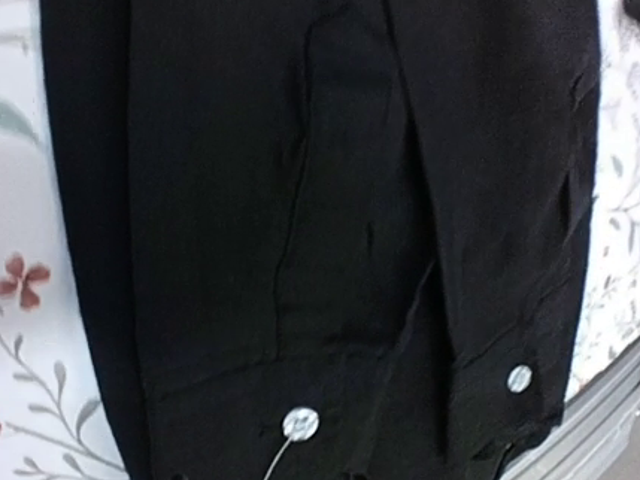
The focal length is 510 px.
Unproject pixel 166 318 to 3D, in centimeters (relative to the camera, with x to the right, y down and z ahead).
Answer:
(-4.1, 2.1, 13.2)

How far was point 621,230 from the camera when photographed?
31.1cm

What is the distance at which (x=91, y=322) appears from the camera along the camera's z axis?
12.9 centimetres

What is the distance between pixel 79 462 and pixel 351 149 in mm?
129

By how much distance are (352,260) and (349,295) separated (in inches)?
0.46

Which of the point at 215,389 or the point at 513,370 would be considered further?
the point at 513,370

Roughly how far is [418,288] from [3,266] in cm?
13.8

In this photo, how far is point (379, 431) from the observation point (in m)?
0.190

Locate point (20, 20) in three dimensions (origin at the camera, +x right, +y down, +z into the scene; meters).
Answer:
(-0.074, -0.056, 0.103)

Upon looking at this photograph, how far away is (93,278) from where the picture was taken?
12.6 cm

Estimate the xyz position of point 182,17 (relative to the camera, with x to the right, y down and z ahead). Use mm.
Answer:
(-33, -56, 116)

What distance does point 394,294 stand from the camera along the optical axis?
0.177 meters

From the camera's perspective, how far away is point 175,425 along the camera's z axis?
0.461 ft

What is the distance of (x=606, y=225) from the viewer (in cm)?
29.3

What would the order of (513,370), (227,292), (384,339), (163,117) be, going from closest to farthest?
(163,117) → (227,292) → (384,339) → (513,370)

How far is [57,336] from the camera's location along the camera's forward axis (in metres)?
0.126

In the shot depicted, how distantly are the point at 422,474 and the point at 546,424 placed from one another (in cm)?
11.8

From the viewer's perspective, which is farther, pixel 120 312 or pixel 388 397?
pixel 388 397

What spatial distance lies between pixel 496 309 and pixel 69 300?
17.3 cm

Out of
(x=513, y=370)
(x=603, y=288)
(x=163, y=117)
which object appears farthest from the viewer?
(x=603, y=288)

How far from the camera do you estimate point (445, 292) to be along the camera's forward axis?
191 mm
